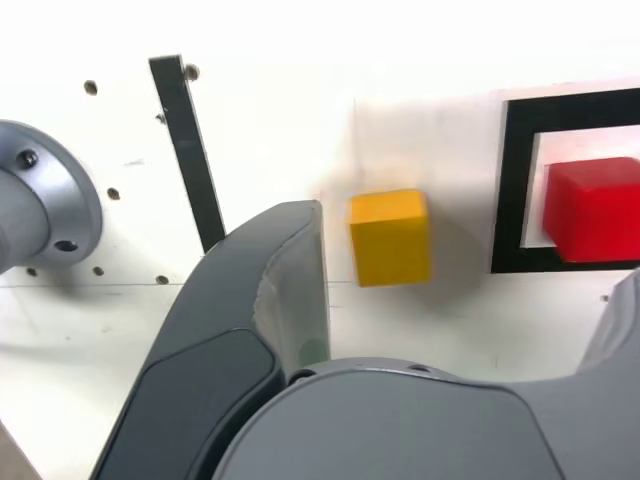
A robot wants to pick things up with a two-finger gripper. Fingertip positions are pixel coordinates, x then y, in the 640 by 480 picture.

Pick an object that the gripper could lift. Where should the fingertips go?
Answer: [[337, 234], [443, 223]]

